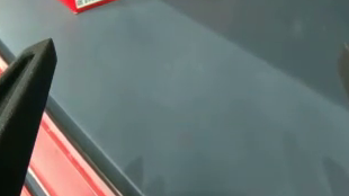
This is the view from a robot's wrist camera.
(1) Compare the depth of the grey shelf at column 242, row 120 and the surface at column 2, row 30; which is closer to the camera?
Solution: the grey shelf at column 242, row 120
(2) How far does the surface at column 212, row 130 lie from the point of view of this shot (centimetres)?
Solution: ~23.8 cm
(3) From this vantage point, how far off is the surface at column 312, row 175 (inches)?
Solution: ~8.6 in
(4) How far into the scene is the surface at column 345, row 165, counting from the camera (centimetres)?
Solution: ~22.4 cm
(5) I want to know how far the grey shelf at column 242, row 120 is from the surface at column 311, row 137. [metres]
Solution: ~0.044 m
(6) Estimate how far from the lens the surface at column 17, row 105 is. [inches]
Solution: ~3.7 in
